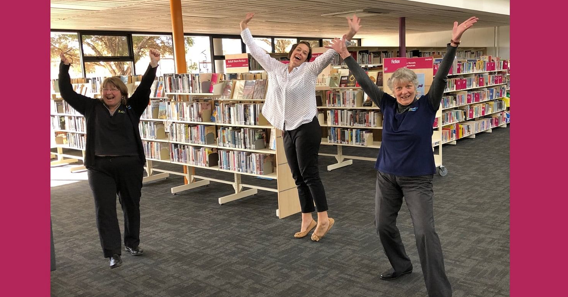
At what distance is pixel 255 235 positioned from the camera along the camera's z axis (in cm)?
490

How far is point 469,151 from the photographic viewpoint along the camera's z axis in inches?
361

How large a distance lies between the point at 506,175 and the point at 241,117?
13.4 feet

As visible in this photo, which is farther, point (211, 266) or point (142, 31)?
point (142, 31)

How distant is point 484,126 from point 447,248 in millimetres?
7770

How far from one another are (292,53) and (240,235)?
1941mm

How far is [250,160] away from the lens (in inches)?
235

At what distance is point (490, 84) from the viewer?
11.5m

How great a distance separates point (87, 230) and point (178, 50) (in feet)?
10.1

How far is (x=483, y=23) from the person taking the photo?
49.0ft

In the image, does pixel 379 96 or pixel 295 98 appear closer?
pixel 379 96

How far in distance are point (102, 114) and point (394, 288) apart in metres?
2.69

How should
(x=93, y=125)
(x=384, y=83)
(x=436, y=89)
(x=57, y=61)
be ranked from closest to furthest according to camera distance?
1. (x=436, y=89)
2. (x=93, y=125)
3. (x=384, y=83)
4. (x=57, y=61)

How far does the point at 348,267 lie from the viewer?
155 inches

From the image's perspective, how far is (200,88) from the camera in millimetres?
6446

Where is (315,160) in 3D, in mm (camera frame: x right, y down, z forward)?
(285, 114, 4343)

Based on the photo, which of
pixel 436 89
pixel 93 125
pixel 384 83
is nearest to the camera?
pixel 436 89

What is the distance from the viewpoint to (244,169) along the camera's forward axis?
611cm

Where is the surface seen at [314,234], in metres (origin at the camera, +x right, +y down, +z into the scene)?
(0.30, 0.83, 4.62)

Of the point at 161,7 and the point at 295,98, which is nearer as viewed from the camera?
the point at 295,98

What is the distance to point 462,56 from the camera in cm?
1418

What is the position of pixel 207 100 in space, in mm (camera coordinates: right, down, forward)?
(-1059, -669, 6595)

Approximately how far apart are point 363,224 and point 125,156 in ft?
8.40
